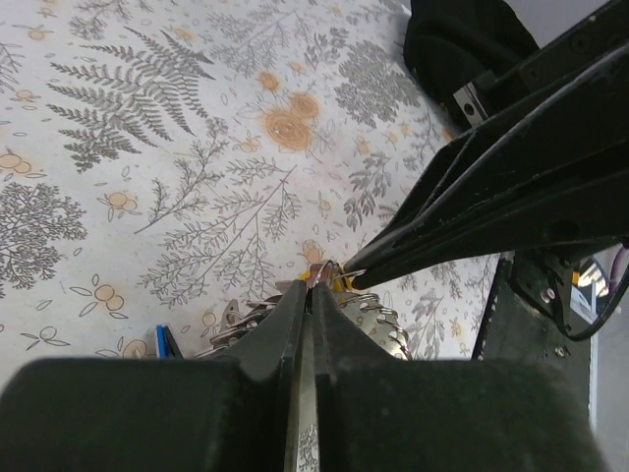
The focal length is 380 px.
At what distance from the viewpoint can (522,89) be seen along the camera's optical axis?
148mm

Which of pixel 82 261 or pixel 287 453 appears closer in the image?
pixel 287 453

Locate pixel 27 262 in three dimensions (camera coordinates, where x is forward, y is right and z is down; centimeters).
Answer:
(19.7, -15.2, 1.1)

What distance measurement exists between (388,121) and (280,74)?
0.122 meters

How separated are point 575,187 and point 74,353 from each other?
0.224 metres

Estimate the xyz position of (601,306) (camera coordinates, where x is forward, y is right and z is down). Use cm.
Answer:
(41.9, 31.6, 7.2)

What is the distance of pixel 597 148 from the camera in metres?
0.103

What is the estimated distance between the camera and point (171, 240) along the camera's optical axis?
23.8 cm

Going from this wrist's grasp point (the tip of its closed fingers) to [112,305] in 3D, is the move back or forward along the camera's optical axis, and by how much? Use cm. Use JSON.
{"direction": "forward", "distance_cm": 5.7}

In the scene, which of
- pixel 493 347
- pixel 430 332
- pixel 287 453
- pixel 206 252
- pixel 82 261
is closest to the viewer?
pixel 287 453

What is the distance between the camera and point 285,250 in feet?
0.893

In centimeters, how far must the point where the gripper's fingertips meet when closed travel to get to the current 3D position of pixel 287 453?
8.0

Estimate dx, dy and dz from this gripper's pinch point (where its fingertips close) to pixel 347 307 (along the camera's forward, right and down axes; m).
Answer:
(0.008, 0.016, 0.009)

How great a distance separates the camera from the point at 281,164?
308 mm

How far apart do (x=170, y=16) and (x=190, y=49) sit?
0.132 ft

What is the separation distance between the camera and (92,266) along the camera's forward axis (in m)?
0.211

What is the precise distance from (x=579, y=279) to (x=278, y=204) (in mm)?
356

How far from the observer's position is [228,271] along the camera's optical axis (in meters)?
0.246

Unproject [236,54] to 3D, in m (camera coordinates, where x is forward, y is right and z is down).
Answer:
(0.344, -0.073, -0.169)

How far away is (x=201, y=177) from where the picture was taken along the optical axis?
0.882 ft

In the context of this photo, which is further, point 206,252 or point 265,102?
point 265,102

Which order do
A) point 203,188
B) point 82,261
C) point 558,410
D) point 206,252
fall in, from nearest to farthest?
point 558,410 < point 82,261 < point 206,252 < point 203,188

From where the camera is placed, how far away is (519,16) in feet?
1.802

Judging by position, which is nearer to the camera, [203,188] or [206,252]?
[206,252]

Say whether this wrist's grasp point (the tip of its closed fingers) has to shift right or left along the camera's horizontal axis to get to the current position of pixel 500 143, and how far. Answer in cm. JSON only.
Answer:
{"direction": "right", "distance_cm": 6.1}

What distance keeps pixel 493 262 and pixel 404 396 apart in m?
0.379

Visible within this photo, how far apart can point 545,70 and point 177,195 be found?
0.214m
